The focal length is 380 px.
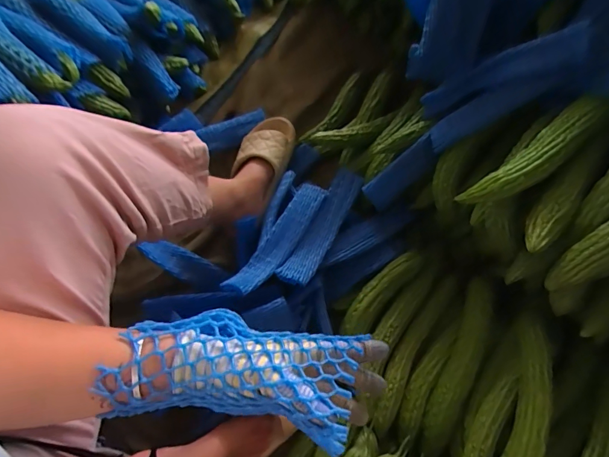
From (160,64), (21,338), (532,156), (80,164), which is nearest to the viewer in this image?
(21,338)

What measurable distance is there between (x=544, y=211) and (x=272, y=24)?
0.755 meters

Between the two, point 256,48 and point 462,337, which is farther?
point 256,48

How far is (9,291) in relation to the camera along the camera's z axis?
0.329m

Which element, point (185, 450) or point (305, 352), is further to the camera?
point (185, 450)

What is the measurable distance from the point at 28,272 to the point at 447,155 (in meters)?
0.526

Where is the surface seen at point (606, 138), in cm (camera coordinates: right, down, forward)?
(36.6, -10.8, 44.7)

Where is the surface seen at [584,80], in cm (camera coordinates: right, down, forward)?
(34.1, -18.0, 45.2)

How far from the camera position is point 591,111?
0.435 m

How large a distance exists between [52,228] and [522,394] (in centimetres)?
56.4

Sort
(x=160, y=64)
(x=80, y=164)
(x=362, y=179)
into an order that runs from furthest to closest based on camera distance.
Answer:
(x=160, y=64), (x=362, y=179), (x=80, y=164)

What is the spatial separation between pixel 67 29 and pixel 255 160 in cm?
39.6

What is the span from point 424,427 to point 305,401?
369 mm

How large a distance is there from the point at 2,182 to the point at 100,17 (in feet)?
1.746

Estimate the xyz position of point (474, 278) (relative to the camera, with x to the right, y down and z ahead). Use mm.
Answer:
(289, 85, 635)

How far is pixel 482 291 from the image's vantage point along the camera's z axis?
0.620 m

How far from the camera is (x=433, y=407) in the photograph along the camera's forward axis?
1.861 ft

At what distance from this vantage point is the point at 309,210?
2.131 ft

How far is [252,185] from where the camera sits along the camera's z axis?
0.668 metres

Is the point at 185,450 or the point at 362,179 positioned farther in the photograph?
the point at 362,179

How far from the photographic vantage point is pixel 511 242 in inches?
19.75

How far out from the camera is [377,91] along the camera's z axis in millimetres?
758

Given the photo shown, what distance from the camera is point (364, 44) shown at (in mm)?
835
